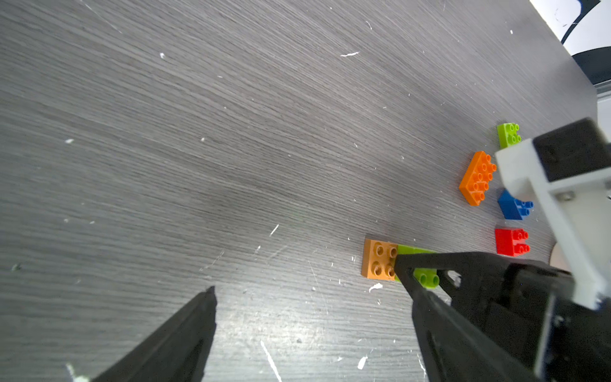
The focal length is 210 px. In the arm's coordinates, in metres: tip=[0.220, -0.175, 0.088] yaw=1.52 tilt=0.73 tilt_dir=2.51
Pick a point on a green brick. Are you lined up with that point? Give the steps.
Green brick: pixel (510, 136)
Where the gripper would land if lowered straight down: (266, 267)
Error right in the image ≈ 0.351 m
Error up in the image ≈ 0.141 m
Image right, in the arm's axes = (cos(yaw), sin(yaw)) = (cos(1.52), sin(1.52)) = (0.051, 0.999)
Image up, in the arm's axes = (-sin(yaw), cos(yaw)) = (-0.999, 0.051)
Move = error right × image right + error up × image up = 0.351 × (0.051, 0.999) + 0.141 × (-0.999, 0.051) = (-0.123, 0.358) m
New position = tip + move = (0.220, -0.175) + (-0.123, 0.358) = (0.097, 0.183) m
Length of the move = √((-0.123)² + 0.358²) = 0.379 m
Lined up (within 0.02 m)? 0.379 ≥ 0.02, so no
